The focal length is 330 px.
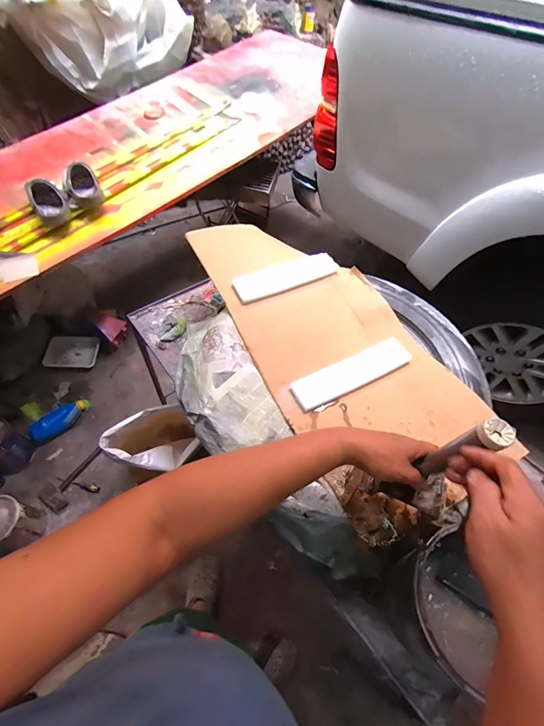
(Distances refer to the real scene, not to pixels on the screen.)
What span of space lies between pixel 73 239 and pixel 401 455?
1.268 meters

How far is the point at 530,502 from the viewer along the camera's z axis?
28.5 cm

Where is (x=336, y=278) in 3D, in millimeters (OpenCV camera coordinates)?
(174, -228, 909)

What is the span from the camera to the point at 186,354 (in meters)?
0.792

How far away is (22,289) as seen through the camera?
147.7 cm

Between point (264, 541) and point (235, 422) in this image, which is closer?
point (235, 422)

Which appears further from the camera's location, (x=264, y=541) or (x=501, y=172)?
(x=264, y=541)

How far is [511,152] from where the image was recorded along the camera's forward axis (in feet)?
3.297

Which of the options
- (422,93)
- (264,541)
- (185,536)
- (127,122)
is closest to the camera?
(185,536)

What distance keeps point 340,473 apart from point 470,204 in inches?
40.77

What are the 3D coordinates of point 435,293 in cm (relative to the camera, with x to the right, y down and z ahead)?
(80.4, -34.2, 164.6)

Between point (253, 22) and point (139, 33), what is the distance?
63.7cm

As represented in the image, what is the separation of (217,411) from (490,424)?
0.466 metres

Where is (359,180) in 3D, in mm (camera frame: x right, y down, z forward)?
(349, -728, 1332)

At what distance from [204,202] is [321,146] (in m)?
1.264

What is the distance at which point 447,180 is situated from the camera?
1.157 meters

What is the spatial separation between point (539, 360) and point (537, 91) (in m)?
0.957

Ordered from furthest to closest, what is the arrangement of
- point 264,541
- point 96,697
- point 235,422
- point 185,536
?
1. point 264,541
2. point 235,422
3. point 185,536
4. point 96,697

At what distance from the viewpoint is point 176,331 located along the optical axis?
3.474 ft

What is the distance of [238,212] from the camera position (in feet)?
7.573

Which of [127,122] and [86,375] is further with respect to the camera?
[86,375]

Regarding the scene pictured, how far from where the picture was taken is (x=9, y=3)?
120.8cm

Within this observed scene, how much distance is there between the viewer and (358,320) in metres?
0.863
